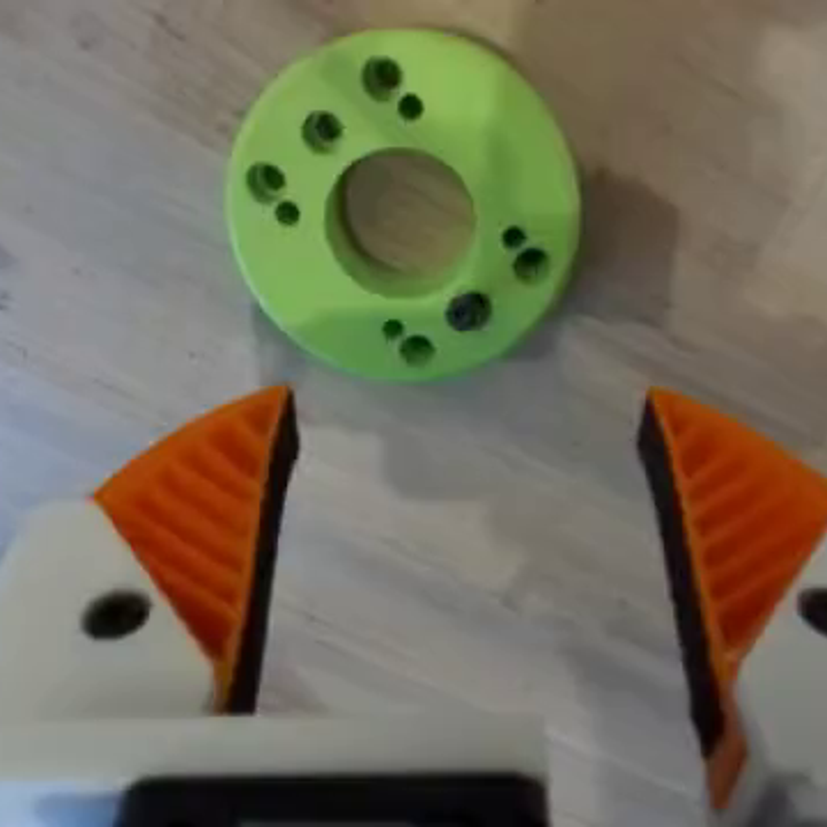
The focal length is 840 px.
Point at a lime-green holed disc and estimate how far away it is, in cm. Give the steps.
Location: (393, 90)
Edges: (324, 47), (482, 363)
Apparent size = √((482 - 324)² + (363 - 47)²) = 353 px
Physical size ≈ 8.7 cm
Depth = focal length × physical size / apparent size = 840 × 8.7 / 353 = 20.7 cm
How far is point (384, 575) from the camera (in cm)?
28.7
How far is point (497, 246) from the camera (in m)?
0.214
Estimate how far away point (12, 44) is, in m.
0.214
